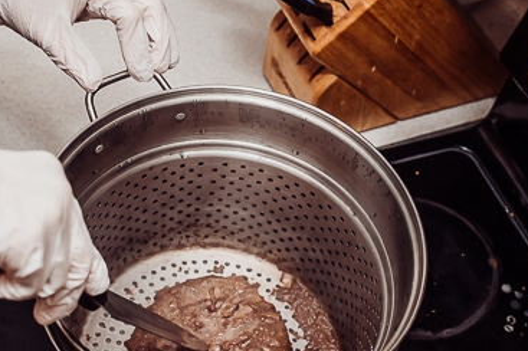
- Point [154, 256] vs the steel pot rim: is the first one farther from the camera? True or false?
- true
- How far is the wooden knife block from where the picture was taken? Reply in plain English.
- The camera is 31.7 inches from the wooden knife block.
- From this vantage point, how far off is the brown food in steamer? Reply in plain English.
- It's 29.2 inches away.
- How distant is the brown food in steamer near [229, 340] from the wooden knife block near [379, 39]? Reply in plain English.
- 10.6 inches
- Is the camera closer to point [325, 207] than to point [228, 56]? True or false?
- true
- For this image, determine the depth of point [144, 138]. Reply in plain English.
- I'd estimate 28.3 inches.
